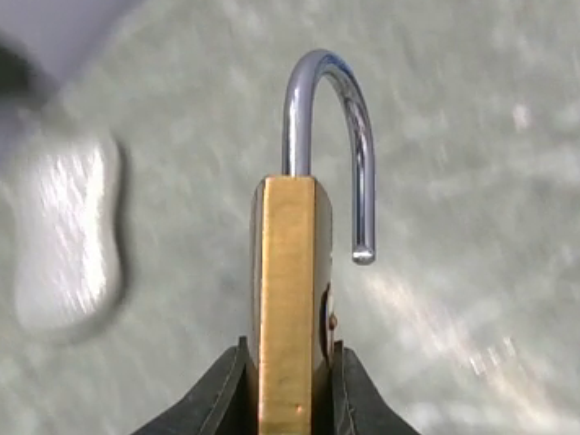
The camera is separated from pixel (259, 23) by 48 centimetres.
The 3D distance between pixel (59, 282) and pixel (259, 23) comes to 23 centimetres.
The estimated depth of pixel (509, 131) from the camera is 38 centimetres.
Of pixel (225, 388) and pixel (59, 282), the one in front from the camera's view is pixel (225, 388).
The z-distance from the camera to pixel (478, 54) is 40 centimetres.
